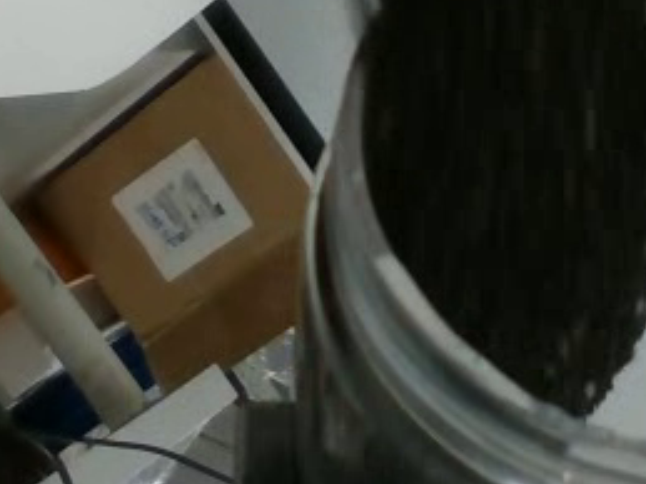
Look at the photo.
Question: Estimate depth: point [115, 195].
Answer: It's about 1.399 metres away.

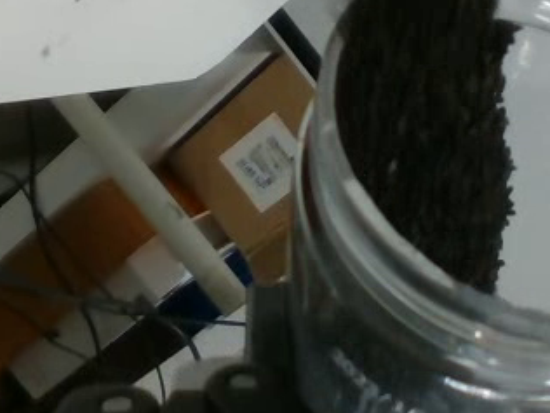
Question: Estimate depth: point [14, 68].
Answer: It's about 0.554 metres away.

